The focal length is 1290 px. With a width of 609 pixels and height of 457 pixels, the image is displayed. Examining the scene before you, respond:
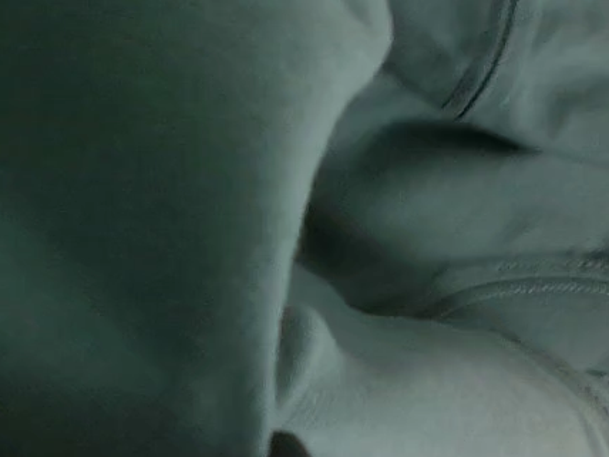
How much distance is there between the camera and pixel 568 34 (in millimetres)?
329

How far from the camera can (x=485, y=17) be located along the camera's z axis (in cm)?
31.5

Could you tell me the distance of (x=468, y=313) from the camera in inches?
13.04

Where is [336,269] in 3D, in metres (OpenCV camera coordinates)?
(0.008, 0.010, 0.323)

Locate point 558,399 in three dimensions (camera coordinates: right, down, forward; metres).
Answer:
(0.058, 0.040, 0.309)

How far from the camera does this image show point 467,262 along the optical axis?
330 mm

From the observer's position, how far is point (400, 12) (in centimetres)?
31.2

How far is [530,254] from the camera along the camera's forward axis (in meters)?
0.34

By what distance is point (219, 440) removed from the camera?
0.370 feet

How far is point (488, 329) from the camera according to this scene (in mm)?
332

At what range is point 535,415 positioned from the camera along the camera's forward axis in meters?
0.30
